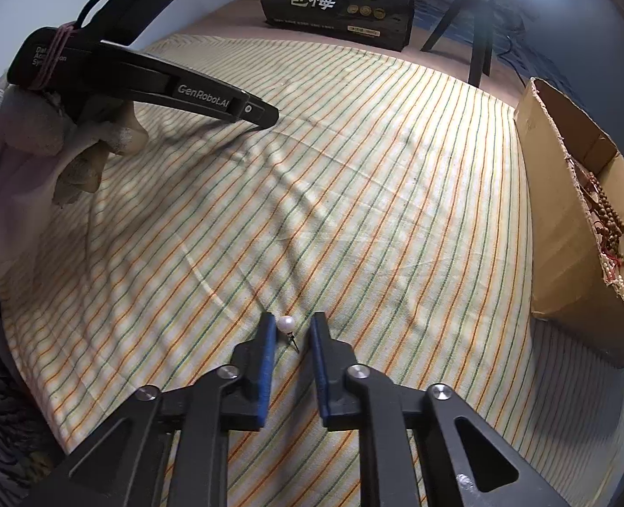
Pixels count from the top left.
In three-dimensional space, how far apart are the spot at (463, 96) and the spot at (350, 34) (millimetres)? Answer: That's roughly 183 mm.
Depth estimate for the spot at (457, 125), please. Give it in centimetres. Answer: It's about 19.1 cm away.
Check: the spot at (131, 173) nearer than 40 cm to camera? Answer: yes
